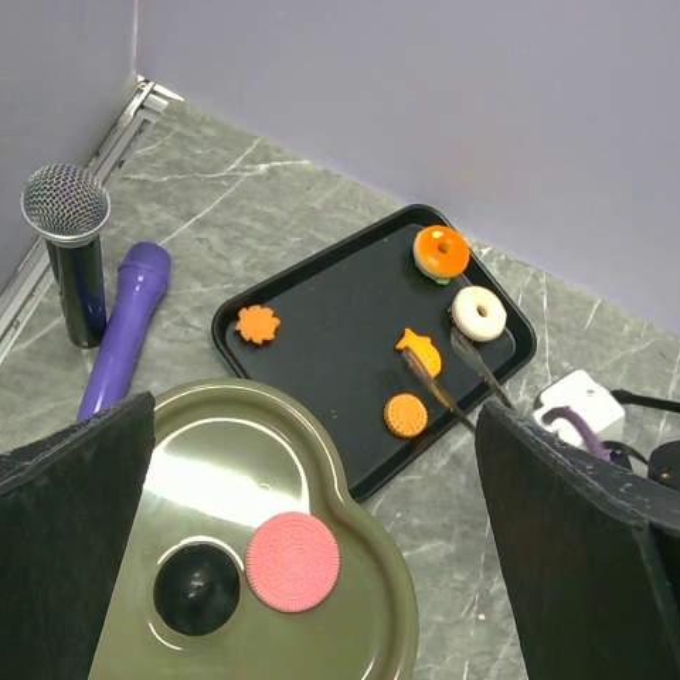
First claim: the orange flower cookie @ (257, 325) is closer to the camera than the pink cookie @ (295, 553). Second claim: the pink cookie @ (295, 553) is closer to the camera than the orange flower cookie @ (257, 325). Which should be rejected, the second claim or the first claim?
The first claim.
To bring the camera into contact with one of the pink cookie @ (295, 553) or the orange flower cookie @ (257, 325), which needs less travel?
The pink cookie.
